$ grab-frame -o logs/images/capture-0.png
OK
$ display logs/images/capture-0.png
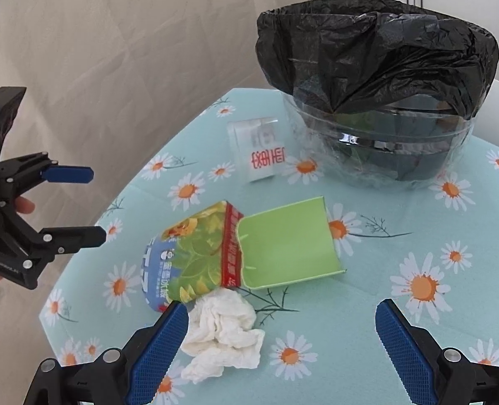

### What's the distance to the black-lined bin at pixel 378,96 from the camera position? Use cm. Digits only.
14.2

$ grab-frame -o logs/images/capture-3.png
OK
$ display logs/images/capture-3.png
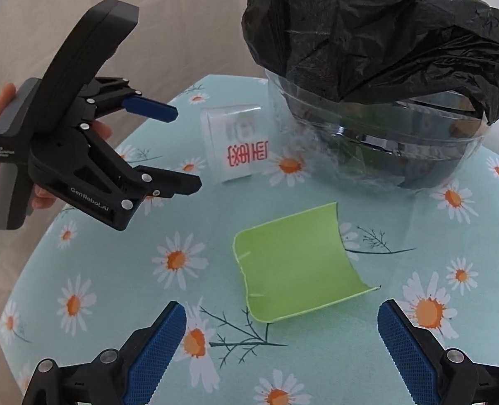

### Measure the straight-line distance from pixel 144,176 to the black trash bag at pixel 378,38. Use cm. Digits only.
15.4

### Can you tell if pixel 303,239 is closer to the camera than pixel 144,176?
no

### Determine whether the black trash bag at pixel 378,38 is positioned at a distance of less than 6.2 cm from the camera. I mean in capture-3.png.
no

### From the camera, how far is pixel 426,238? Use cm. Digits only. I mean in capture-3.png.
18.8

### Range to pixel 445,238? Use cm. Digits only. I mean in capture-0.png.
19.9

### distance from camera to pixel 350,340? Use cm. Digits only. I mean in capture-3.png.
15.1

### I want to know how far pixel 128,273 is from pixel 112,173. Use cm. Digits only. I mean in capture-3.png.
11.6

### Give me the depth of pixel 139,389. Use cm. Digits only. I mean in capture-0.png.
5.8

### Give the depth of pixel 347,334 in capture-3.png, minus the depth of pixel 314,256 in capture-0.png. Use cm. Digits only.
-6.0

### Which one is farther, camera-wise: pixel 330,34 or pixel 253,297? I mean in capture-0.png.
pixel 253,297

